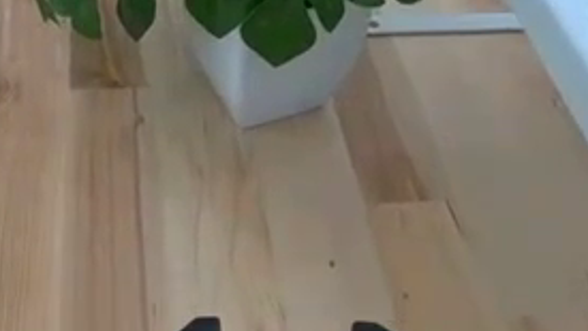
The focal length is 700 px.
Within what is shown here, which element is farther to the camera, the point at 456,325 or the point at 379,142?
the point at 379,142

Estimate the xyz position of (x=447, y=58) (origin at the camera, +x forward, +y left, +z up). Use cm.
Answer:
(39.1, -8.1, 5.6)

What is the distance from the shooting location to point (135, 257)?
281 millimetres

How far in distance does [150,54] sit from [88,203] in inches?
4.11

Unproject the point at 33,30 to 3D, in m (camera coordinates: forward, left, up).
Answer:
(0.373, 0.141, 0.073)

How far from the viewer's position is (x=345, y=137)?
0.342 meters

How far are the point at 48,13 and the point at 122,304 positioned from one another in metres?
0.124

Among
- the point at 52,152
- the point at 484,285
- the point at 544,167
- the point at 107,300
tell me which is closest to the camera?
the point at 107,300

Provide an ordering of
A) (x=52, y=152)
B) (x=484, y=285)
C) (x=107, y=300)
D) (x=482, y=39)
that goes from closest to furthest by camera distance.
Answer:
1. (x=107, y=300)
2. (x=484, y=285)
3. (x=52, y=152)
4. (x=482, y=39)

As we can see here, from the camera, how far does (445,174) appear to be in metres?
0.333

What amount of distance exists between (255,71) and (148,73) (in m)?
0.081

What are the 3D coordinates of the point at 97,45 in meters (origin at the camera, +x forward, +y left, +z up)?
(0.369, 0.105, 0.063)

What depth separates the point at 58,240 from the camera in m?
0.282

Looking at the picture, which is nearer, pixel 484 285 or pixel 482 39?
pixel 484 285

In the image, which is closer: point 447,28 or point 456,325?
point 456,325

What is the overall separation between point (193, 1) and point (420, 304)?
14.7 centimetres

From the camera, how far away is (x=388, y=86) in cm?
37.1

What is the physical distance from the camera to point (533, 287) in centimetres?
29.4

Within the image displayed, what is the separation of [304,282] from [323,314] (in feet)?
0.053

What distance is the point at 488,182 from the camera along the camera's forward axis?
33.2 centimetres

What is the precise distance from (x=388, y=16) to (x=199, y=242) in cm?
19.0

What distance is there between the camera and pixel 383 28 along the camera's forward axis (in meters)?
0.400

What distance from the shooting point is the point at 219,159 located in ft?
1.062
